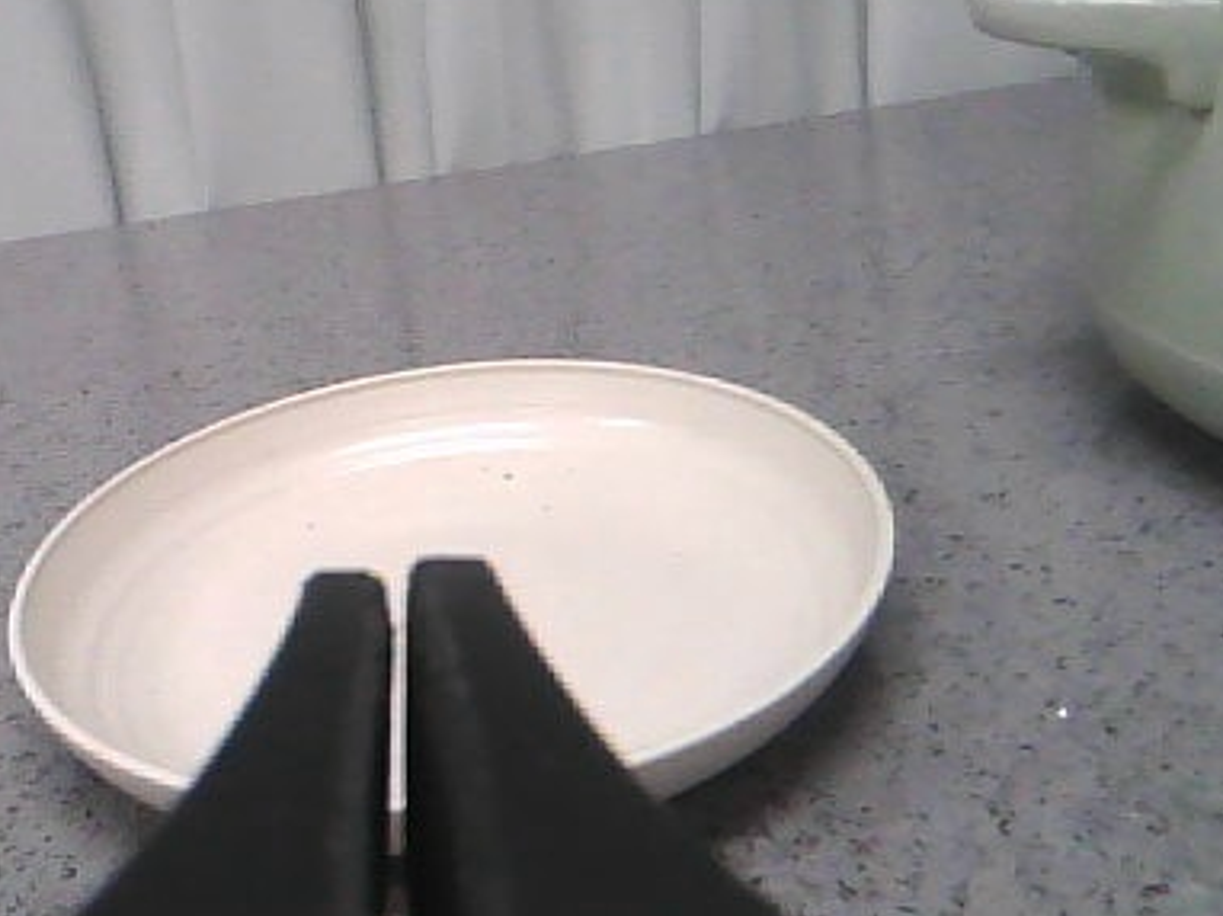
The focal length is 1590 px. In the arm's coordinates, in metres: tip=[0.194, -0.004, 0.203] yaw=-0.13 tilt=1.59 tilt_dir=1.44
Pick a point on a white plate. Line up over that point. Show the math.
White plate: at (683, 533)
Spot straight below the gripper: below the image
Offset right in the image ≈ 0.057 m
Offset up in the image ≈ 0.240 m
Image right, in the arm's axes = (cos(yaw), sin(yaw)) = (cos(-0.13), sin(-0.13)) = (0.992, -0.130)
Image up, in the arm's axes = (-sin(yaw), cos(yaw)) = (0.130, 0.992)
Move = offset right * image right + offset up * image up = 0.057 * (0.992, -0.130) + 0.240 * (0.130, 0.992) = (0.088, 0.231) m
New position = tip + move = (0.194, -0.004) + (0.088, 0.231) = (0.282, 0.227) m
Length of the move = sqrt(0.088^2 + 0.231^2) = 0.247 m
Lined up before moving (within 0.02 m)? 0.247 >= 0.02, so no
